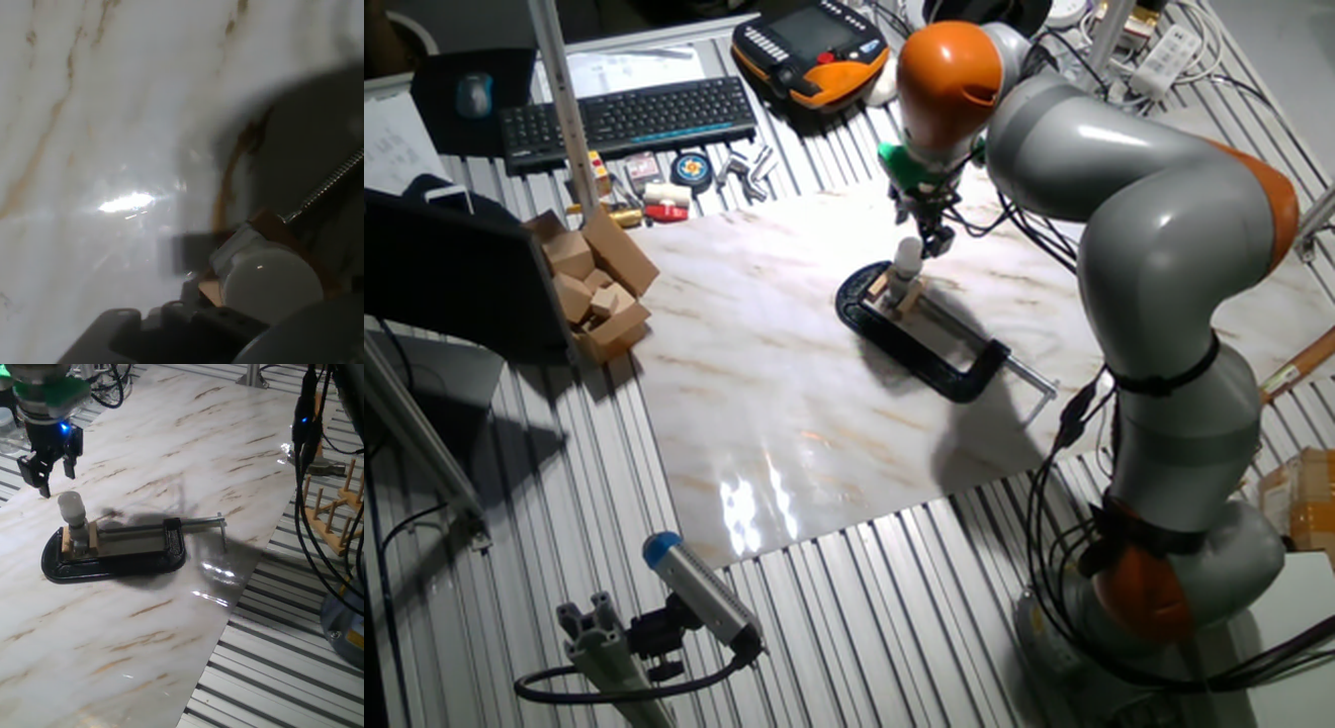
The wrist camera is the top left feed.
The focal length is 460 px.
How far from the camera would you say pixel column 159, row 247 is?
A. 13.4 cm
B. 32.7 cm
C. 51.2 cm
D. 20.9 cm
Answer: B. 32.7 cm
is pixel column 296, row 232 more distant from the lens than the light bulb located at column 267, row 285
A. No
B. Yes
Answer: B. Yes
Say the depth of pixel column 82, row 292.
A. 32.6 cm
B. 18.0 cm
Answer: A. 32.6 cm
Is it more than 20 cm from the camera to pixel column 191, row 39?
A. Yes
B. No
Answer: A. Yes
